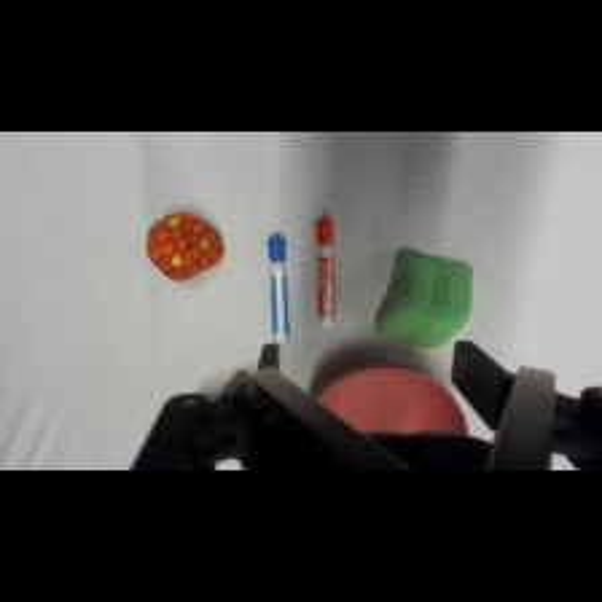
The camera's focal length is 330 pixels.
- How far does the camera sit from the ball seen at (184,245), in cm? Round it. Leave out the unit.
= 32
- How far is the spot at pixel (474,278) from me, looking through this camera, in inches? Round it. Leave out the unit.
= 14
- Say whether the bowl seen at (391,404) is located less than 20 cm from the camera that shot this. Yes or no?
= No.
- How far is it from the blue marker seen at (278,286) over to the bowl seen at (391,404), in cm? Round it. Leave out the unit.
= 20
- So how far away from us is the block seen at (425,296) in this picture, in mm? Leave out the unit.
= 326
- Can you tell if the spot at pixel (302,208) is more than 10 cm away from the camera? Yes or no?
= Yes.
